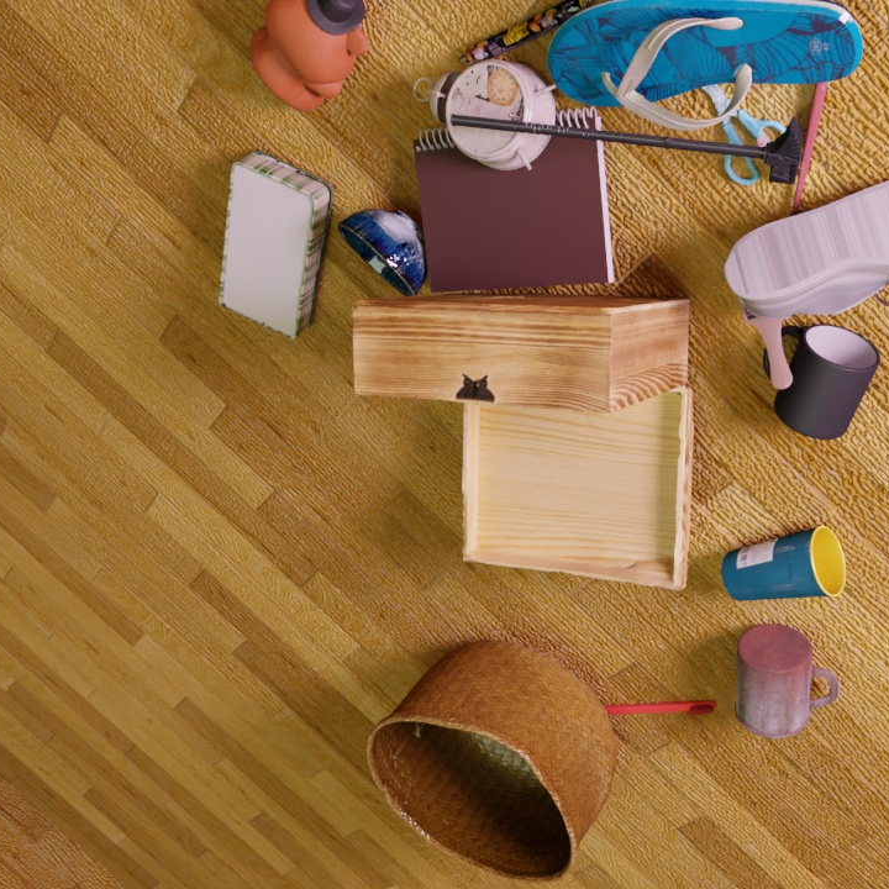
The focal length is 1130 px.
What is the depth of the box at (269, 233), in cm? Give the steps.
Edge pixels: (285, 162), (260, 323)
Real size ≈ 19.3 cm
Size in pixels = √((285 − 260)² + (323 − 162)²) = 163 px
Distance = focal length × real size ÷ size in pixels = 1130 × 19.3 ÷ 163 = 133.8 cm
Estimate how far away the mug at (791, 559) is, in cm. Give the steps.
Edge pixels: (721, 569), (845, 562)
Real size ≈ 13.9 cm
Size in pixels = √((845 − 721)² + (569 − 562)²) = 124 px
Distance = focal length × real size ÷ size in pixels = 1130 × 13.9 ÷ 124 = 126.7 cm
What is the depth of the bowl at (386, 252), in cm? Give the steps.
Edge pixels: (347, 217), (421, 287)
Real size ≈ 11.3 cm
Size in pixels = √((421 − 347)² + (287 − 217)²) = 102 px
Distance = focal length × real size ÷ size in pixels = 1130 × 11.3 ÷ 102 = 125.2 cm
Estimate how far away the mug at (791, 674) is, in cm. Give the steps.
Edge pixels: (781, 624), (781, 738)
Real size ≈ 13.5 cm
Size in pixels = 738 − 624 = 114 px
Distance = focal length × real size ÷ size in pixels = 1130 × 13.5 ÷ 114 = 133.8 cm
